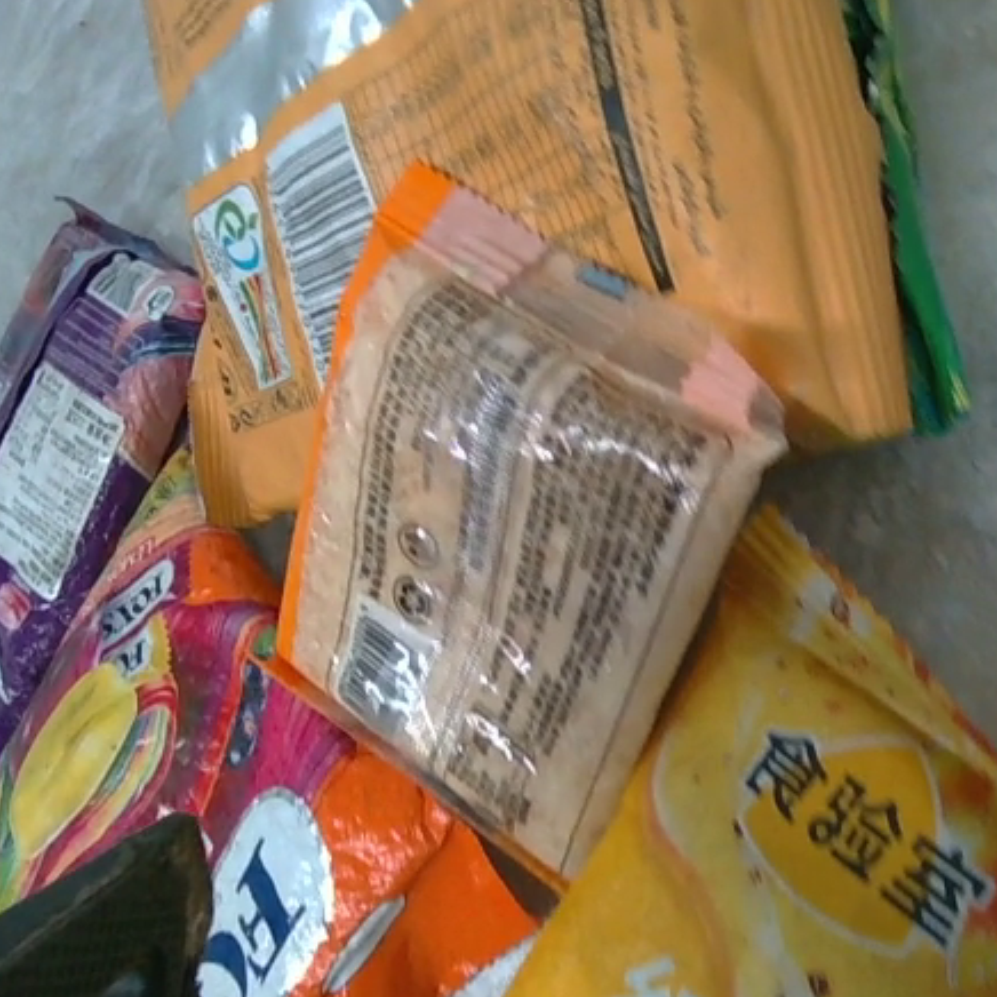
[INFO] end effector lateral offset to the yellow-orange packet seen at (682,131): 0.8cm right
[INFO] the small tan packet seen at (545,451) L-R distance from jaws: 0.9cm left
[INFO] the yellow-orange packet seen at (682,131) approach depth from the jaw tips: 4.7cm
[INFO] Gripper-view vertical move to the yellow-orange packet seen at (682,131): up
